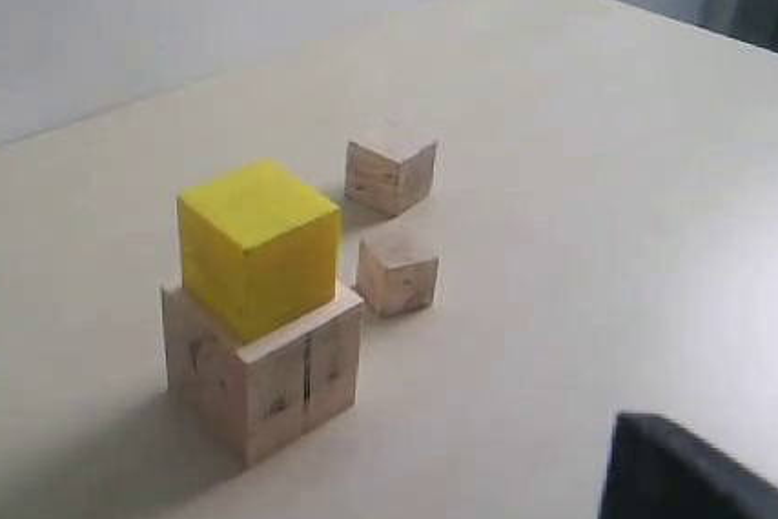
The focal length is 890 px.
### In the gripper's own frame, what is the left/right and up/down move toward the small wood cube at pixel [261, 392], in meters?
left: 0.005 m, down: 0.165 m

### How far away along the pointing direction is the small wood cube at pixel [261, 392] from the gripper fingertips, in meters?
approximately 0.299 m

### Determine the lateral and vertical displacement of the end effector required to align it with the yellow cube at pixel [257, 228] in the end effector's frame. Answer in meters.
left: 0.006 m, down: 0.077 m

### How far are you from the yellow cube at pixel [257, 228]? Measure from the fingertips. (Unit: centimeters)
approximately 31.2 cm

